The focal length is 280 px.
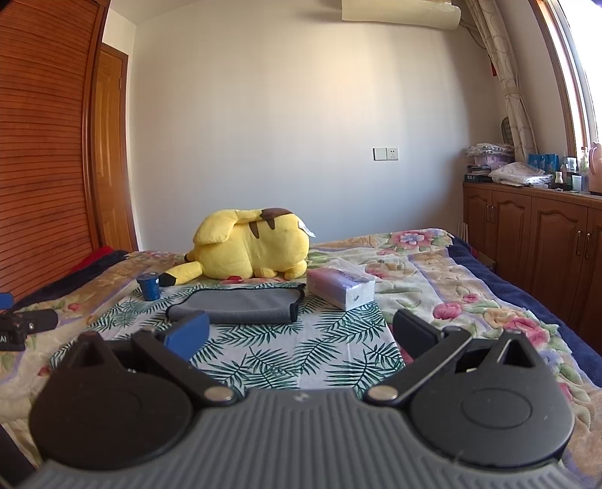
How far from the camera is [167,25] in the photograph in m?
1.532

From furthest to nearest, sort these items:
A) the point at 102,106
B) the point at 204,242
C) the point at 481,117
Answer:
the point at 481,117 → the point at 102,106 → the point at 204,242

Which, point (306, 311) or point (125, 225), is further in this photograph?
point (125, 225)

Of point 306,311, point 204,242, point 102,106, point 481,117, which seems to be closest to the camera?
point 306,311

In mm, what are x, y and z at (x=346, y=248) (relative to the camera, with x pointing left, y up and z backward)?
(-172, -7, -1089)

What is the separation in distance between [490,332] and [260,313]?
1.539ft

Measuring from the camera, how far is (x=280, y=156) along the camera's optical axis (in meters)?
1.781

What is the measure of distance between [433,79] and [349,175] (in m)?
0.975

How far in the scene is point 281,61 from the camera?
63.63 inches

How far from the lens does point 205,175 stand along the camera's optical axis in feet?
6.020

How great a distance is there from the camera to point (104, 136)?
4.926 ft

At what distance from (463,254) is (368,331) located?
0.647 metres

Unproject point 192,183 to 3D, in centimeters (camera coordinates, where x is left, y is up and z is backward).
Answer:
(78.8, 44.9, -185.3)

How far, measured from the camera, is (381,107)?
165.5cm

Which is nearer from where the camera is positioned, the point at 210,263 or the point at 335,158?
the point at 210,263

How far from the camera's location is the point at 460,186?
1.726m

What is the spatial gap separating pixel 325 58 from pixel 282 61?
11.55 inches

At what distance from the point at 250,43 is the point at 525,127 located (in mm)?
1932

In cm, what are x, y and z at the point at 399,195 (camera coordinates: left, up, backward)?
(-65.1, 34.3, -178.6)

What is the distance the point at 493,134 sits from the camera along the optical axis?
1.598 meters

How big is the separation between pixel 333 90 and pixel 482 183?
1.155m

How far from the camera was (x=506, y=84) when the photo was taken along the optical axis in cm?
118.2

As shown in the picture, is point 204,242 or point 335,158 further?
point 335,158
